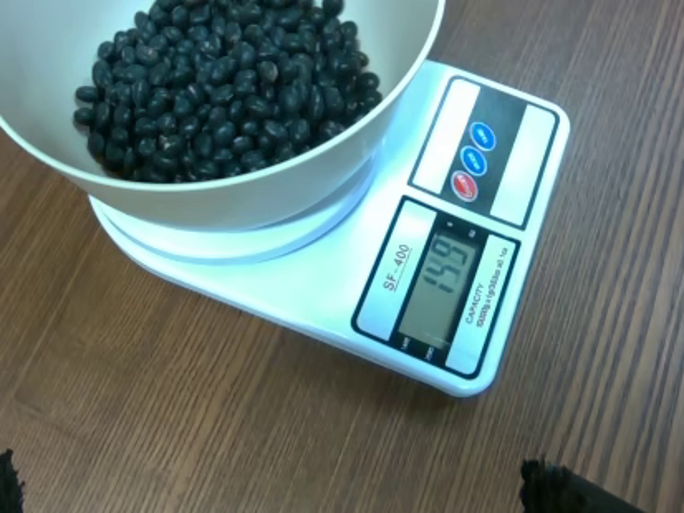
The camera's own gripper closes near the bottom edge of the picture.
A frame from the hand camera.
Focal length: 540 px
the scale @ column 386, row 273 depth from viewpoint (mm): 230
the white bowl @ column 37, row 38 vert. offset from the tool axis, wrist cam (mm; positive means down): -72
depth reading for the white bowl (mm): 216
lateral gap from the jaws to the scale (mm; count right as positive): 45
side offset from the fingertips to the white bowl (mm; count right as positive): -99
